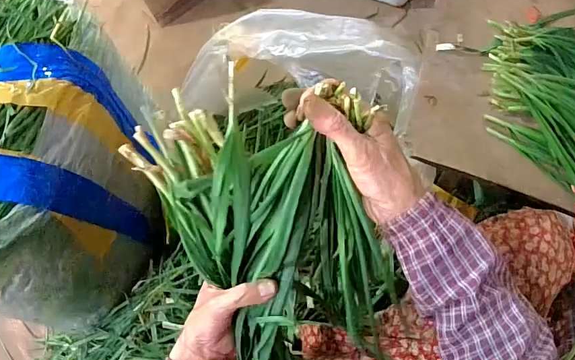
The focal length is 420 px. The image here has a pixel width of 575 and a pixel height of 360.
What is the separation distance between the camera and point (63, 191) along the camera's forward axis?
0.495 meters

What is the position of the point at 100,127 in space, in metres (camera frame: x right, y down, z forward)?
(-0.263, -0.072, 0.540)

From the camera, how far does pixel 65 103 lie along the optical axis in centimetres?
48.4

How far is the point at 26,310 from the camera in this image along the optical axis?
0.568 meters

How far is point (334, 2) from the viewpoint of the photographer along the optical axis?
103.2 centimetres

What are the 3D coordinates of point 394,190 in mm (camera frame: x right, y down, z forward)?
(80, 8, 300)

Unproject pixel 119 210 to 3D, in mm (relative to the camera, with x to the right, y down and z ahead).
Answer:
(-266, 51, 622)

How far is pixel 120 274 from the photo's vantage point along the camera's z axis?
68.0 centimetres

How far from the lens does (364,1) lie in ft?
3.437

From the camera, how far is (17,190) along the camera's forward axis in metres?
0.433

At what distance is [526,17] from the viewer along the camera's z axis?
50.5cm

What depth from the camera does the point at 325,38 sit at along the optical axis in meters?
0.609
